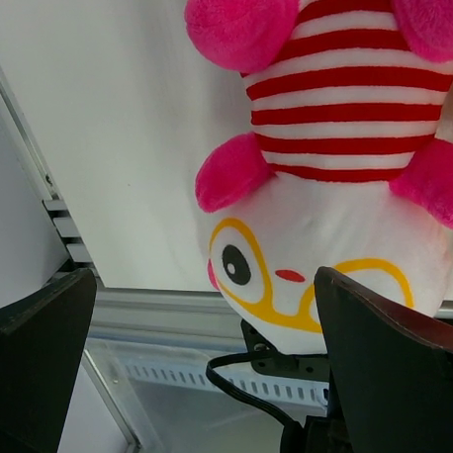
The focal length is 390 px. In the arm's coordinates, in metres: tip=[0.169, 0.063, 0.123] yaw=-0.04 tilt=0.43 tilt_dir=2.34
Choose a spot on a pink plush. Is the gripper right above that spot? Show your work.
Pink plush: at (431, 182)
Spot straight below the gripper: (236, 214)
Error right in the image ≈ 0.078 m
Error up in the image ≈ 0.030 m
Image right, in the arm's axes = (cos(yaw), sin(yaw)) = (cos(-0.04), sin(-0.04)) = (0.999, -0.040)
Image up, in the arm's axes = (-sin(yaw), cos(yaw)) = (0.040, 0.999)
Move = error right * image right + error up * image up = 0.078 * (0.999, -0.040) + 0.030 * (0.040, 0.999) = (0.079, 0.027) m
Goal = tip + move = (0.169, 0.063) + (0.079, 0.027) = (0.248, 0.090) m
Length of the move = sqrt(0.079^2 + 0.027^2) = 0.083 m
Lined up (within 0.02 m)? 0.083 >= 0.02, so no
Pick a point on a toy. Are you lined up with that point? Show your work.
Toy: at (341, 180)
Spot straight below the gripper: (236, 214)
Error right in the image ≈ 0.045 m
Error up in the image ≈ 0.029 m
Image right, in the arm's axes = (cos(yaw), sin(yaw)) = (cos(-0.04), sin(-0.04)) = (0.999, -0.040)
Image up, in the arm's axes = (-sin(yaw), cos(yaw)) = (0.040, 0.999)
Move = error right * image right + error up * image up = 0.045 * (0.999, -0.040) + 0.029 * (0.040, 0.999) = (0.046, 0.027) m
Goal = tip + move = (0.169, 0.063) + (0.046, 0.027) = (0.215, 0.090) m
Length of the move = sqrt(0.046^2 + 0.027^2) = 0.053 m
Lined up (within 0.02 m)? 0.053 >= 0.02, so no
